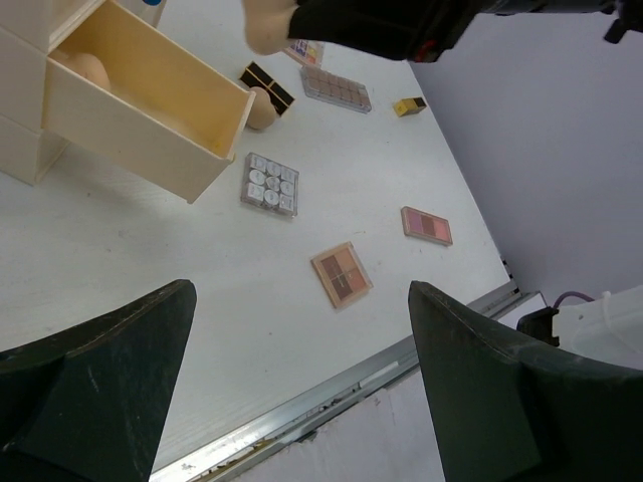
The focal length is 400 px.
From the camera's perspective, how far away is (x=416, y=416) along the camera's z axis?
0.486 meters

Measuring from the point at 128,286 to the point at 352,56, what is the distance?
22.14 inches

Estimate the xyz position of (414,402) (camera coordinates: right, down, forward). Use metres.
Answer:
(0.126, 0.197, 0.491)

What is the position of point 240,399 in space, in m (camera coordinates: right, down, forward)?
(-0.069, 0.146, 0.371)

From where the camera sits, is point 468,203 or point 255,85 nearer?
point 255,85

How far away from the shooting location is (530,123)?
29.04 inches

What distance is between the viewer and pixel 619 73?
63.6cm

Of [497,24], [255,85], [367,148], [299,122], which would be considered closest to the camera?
[255,85]

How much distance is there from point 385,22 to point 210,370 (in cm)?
31.4

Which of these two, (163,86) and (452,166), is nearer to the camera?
(163,86)

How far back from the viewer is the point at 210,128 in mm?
334

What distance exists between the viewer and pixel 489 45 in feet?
2.514

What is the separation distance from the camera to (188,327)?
0.146 m

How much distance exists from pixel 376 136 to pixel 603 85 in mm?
390

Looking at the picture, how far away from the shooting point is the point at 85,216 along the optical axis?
34.9 cm

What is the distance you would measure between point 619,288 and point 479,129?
0.391m

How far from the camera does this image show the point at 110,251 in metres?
0.351
